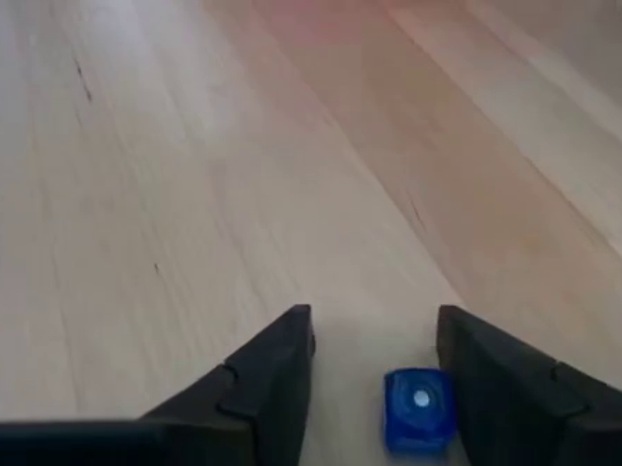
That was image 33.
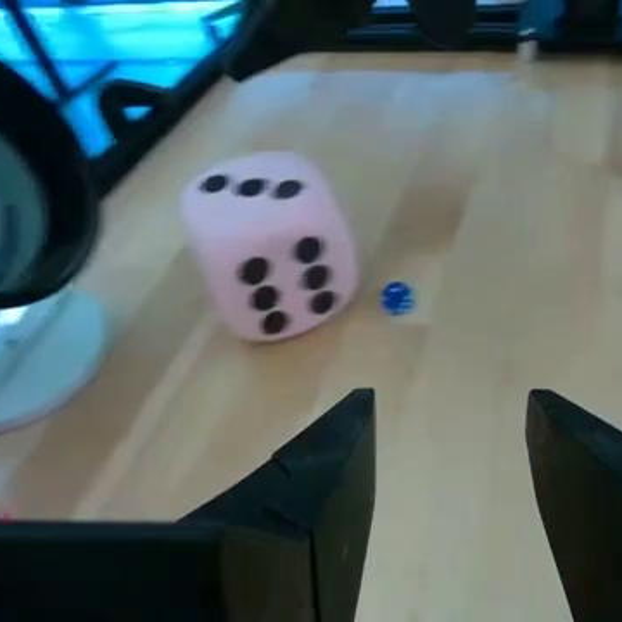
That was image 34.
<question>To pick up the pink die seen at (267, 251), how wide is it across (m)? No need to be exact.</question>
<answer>0.08 m.</answer>
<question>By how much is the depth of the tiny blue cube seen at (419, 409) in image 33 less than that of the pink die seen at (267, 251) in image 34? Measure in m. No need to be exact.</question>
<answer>0.19 m.</answer>
